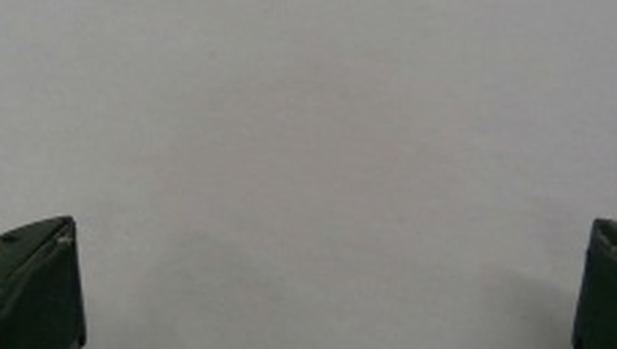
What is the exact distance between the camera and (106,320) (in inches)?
4.26

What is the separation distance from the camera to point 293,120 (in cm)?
13.0

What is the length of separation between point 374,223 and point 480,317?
0.027m

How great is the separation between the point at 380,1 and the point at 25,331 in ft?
0.365

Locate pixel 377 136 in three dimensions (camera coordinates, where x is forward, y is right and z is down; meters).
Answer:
(0.129, 0.015, -0.008)

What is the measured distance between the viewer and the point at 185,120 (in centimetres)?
13.0

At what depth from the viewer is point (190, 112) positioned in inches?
5.15

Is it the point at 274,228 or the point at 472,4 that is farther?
the point at 472,4

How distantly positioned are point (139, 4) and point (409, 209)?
8.4cm

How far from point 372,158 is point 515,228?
0.032m

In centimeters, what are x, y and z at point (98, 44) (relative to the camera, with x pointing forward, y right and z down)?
(14.0, -5.0, -3.1)

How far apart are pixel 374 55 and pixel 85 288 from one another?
82mm

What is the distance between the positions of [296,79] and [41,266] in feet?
0.248

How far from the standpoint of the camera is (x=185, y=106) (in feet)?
0.432

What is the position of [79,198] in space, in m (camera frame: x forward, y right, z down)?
(0.120, -0.048, 0.005)

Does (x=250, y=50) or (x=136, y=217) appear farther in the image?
(x=250, y=50)

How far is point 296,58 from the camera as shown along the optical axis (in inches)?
5.47

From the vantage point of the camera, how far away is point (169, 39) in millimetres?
141

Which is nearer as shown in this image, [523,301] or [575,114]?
[523,301]

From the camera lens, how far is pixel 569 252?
0.383 feet

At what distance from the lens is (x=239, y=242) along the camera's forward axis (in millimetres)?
116
